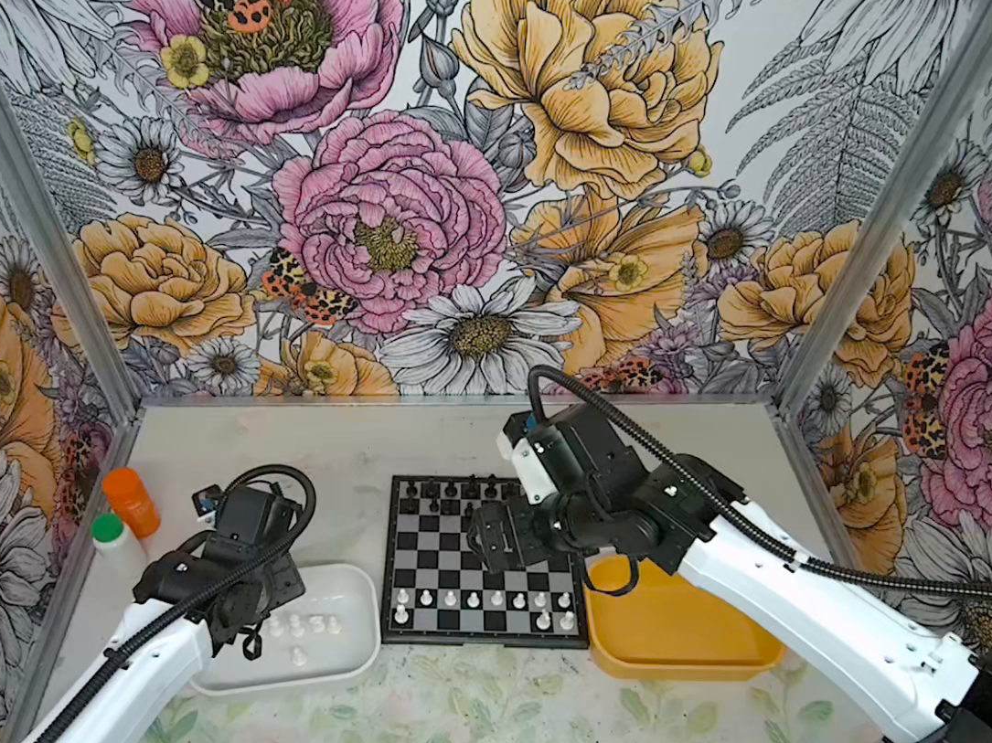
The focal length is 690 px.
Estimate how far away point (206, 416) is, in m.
1.245
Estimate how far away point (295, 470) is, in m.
0.709
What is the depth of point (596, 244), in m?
1.059
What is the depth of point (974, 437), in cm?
86.0
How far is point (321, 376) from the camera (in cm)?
125.7
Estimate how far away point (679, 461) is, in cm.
54.3
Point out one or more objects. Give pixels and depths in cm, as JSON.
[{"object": "orange capped bottle", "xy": [125, 488], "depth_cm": 98.7}, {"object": "green capped white bottle", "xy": [114, 551], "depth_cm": 95.2}]
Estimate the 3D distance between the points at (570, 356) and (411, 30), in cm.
57.9
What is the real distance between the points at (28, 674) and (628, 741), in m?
0.810
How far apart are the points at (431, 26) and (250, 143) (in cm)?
28.2
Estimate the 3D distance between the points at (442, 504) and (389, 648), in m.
0.242
